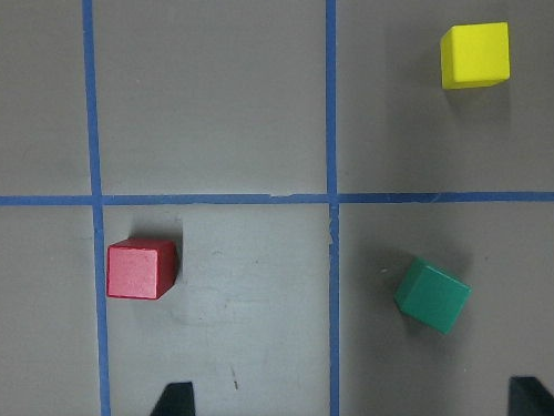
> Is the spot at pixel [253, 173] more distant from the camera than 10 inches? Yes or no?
Yes
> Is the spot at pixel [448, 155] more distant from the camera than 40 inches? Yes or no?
No
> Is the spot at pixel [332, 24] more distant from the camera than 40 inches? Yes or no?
No
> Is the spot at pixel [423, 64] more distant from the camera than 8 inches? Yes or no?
Yes
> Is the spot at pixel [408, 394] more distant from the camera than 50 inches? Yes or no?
No
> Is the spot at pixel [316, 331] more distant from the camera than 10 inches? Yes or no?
Yes
